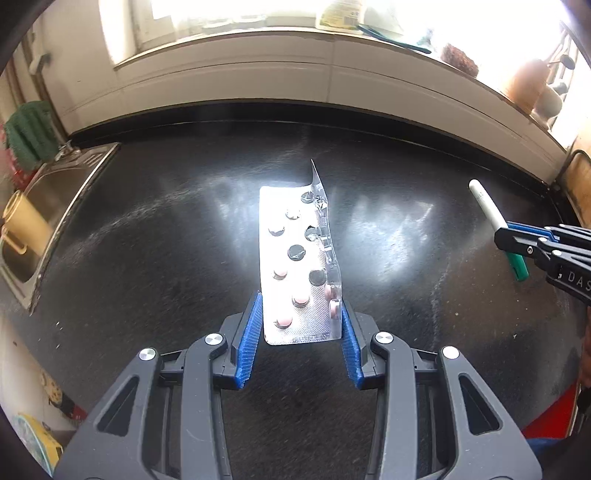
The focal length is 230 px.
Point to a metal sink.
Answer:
(44,207)

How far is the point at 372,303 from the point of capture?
209 mm

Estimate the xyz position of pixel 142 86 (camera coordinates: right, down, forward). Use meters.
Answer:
(-0.324, -0.322, 0.310)

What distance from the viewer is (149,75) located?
29.0 centimetres

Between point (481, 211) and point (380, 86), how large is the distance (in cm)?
27.2

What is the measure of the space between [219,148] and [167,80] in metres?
0.213

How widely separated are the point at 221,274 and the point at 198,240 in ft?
0.170

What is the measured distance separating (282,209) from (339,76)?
0.303m

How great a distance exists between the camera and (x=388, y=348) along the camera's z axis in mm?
70

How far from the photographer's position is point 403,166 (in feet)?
1.064

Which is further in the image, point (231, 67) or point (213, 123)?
point (213, 123)

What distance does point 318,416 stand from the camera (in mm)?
151

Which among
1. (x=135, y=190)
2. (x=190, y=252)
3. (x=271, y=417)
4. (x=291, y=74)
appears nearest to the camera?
(x=271, y=417)

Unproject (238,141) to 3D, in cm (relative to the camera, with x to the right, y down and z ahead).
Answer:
(-9.5, -16.3, 34.0)

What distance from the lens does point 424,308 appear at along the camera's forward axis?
0.672ft

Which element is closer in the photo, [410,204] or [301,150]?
[410,204]

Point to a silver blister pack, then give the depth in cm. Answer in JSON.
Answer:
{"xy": [296, 259], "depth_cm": 13.0}

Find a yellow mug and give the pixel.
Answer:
(22, 225)

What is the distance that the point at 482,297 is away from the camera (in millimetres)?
209

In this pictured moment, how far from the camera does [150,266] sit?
8.57 inches
